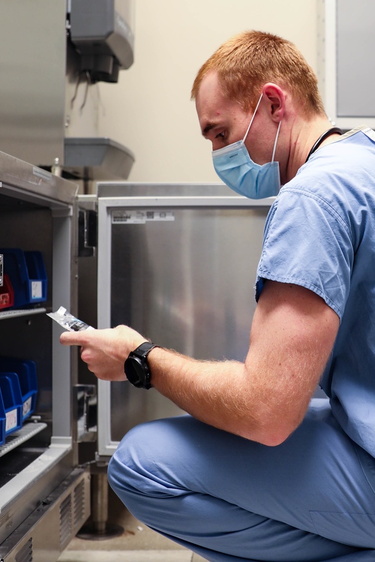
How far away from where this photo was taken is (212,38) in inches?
110

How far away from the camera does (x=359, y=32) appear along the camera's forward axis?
2501 millimetres

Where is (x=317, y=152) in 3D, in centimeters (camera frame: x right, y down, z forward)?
(18, -18, 98)

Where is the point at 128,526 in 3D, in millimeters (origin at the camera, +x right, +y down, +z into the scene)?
(-150, 622, 1768)

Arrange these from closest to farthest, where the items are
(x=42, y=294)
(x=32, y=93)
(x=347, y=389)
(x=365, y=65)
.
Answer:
(x=347, y=389)
(x=42, y=294)
(x=32, y=93)
(x=365, y=65)

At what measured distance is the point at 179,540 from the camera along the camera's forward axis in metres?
1.07

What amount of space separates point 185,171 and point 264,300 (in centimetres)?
198

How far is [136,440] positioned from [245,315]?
0.53 meters

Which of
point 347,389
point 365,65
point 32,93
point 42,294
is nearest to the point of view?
point 347,389

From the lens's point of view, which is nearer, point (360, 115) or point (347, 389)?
point (347, 389)

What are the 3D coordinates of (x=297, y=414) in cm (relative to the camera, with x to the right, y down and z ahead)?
(14, 17, 87)

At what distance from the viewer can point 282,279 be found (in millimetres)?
845

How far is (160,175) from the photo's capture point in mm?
2808

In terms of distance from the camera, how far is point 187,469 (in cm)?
100

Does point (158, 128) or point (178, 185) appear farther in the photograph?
point (158, 128)

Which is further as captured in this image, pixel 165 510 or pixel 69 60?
pixel 69 60

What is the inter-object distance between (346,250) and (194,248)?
0.68m

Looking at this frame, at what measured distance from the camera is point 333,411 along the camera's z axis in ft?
3.26

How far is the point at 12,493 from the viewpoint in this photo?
1159 millimetres

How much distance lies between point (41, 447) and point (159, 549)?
1.24 feet

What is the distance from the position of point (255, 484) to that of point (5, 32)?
4.54 feet

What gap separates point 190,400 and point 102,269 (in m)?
0.63

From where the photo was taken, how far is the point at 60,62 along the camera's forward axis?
1828 mm
